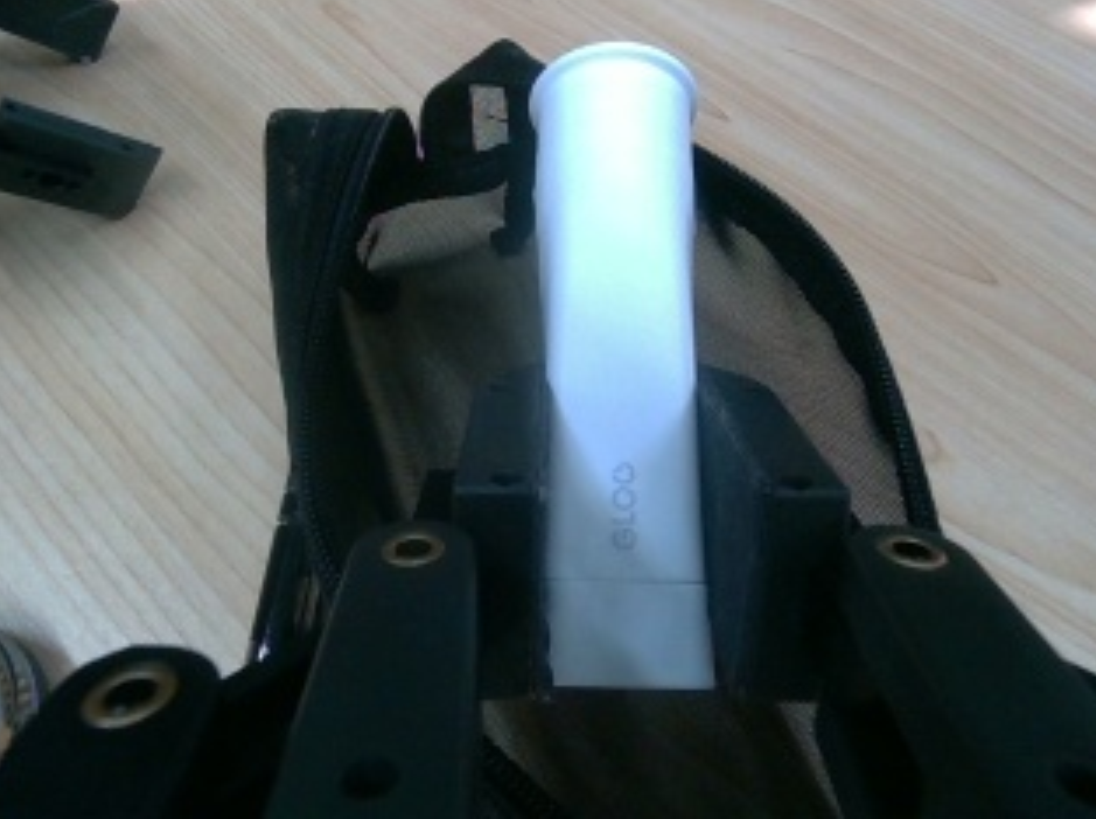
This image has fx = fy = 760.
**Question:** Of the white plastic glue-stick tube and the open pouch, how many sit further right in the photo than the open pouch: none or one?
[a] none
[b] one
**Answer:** [b]

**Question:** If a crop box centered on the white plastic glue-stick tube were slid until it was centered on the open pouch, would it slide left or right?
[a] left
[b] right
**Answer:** [a]

